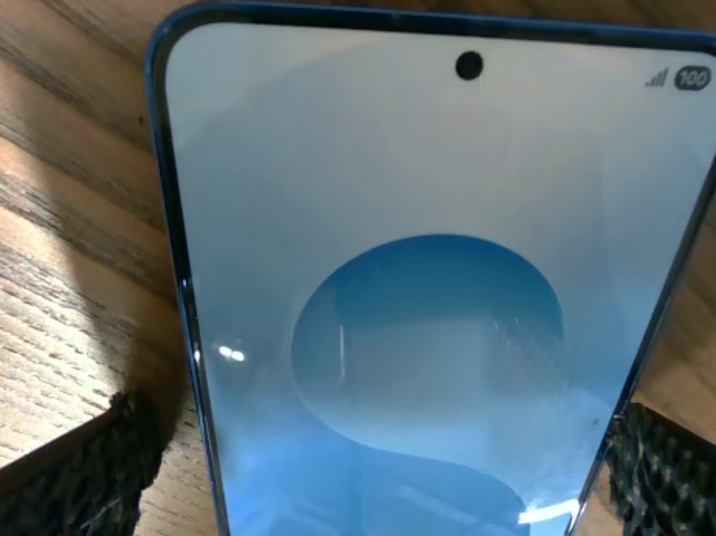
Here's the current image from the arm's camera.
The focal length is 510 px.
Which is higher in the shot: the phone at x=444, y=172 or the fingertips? the phone at x=444, y=172
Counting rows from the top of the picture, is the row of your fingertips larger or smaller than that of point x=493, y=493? smaller
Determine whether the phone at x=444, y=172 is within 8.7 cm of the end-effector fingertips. yes
